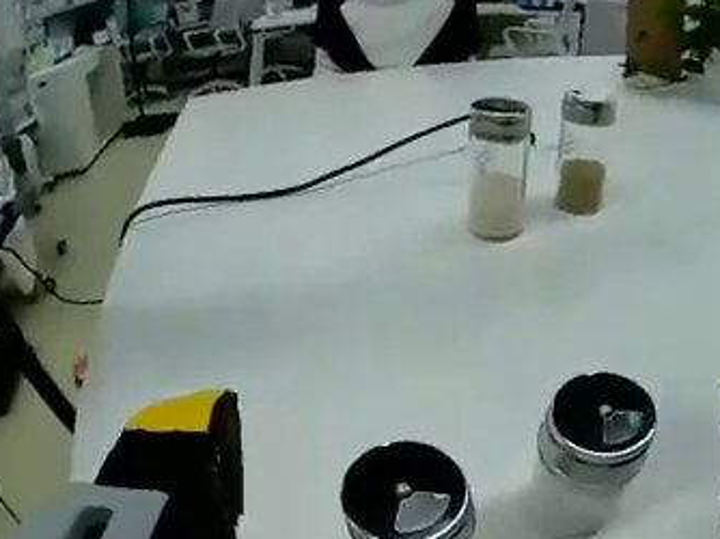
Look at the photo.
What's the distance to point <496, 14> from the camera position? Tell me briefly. Looks like 2585 millimeters.
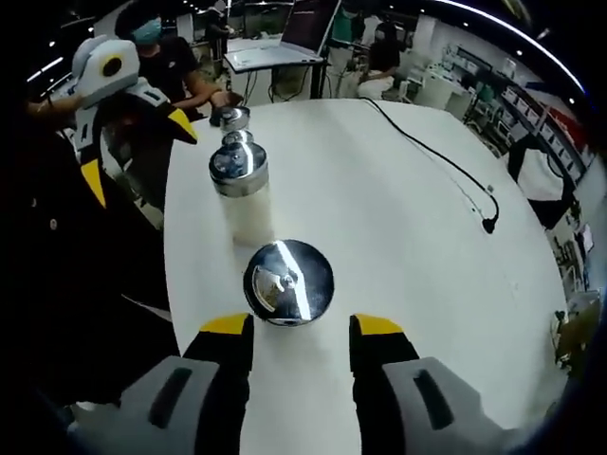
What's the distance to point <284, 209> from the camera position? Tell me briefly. Looks like 285 millimeters.
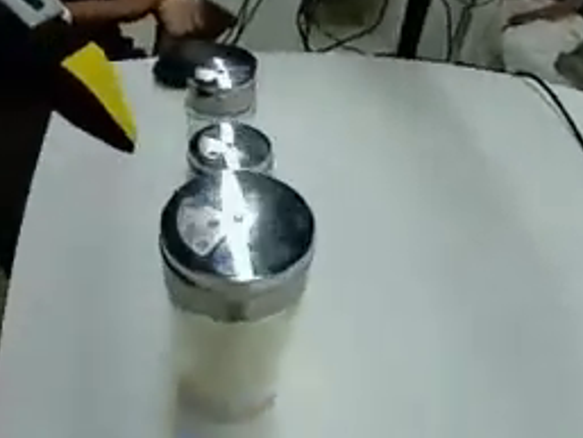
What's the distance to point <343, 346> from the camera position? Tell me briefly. Looks like 268 millimeters.
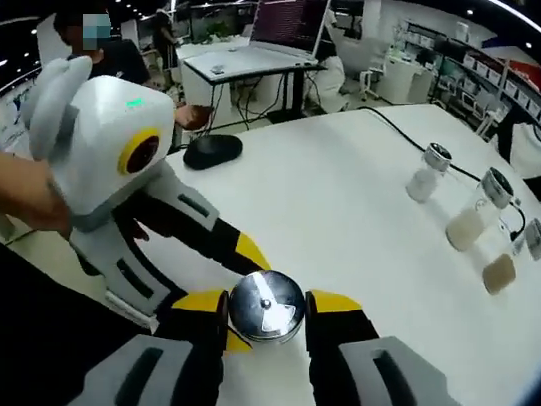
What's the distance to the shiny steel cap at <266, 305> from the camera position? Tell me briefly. Looks like 108 millimeters.
